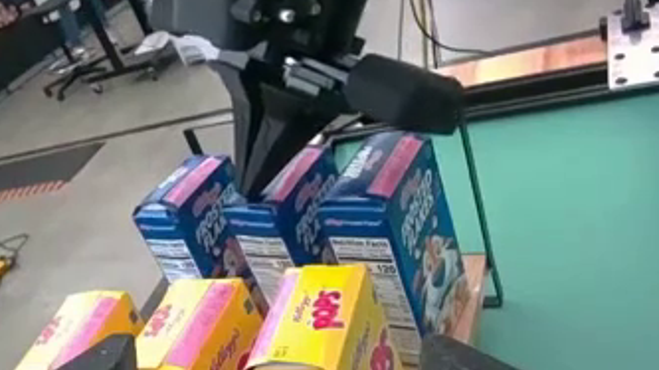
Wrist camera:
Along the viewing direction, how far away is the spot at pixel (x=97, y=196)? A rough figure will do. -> 307cm.
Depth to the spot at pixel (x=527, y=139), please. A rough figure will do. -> 66cm.
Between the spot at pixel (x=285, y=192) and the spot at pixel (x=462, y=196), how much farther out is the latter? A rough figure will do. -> 23cm farther.
